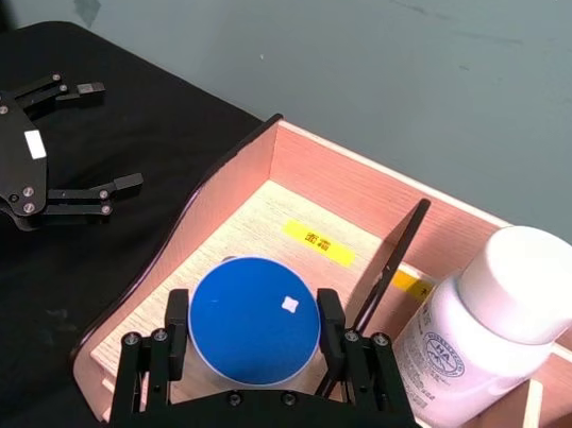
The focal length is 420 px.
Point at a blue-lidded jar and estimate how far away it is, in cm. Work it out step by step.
Position in the image: (252, 322)
Edges: (189, 321), (319, 321)
Apparent span = 319 - 189 = 130 px
Actual span: about 4.7 cm
Distance = focal length * actual span / apparent span = 420 * 4.7 / 130 = 15.2 cm
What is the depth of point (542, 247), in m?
0.145
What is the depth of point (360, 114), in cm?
43.6
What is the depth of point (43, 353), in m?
0.294
